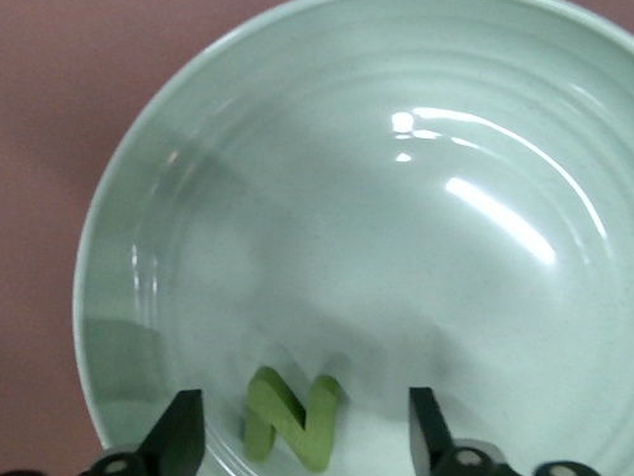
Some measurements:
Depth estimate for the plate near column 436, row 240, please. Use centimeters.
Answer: about 15.2 centimeters
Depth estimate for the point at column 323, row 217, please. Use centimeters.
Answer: about 15.5 centimeters
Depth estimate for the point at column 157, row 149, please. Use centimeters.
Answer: about 14.4 centimeters
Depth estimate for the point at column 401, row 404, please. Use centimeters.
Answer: about 16.2 centimeters
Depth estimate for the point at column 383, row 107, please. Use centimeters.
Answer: about 14.6 centimeters
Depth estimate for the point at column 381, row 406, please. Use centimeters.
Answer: about 16.3 centimeters
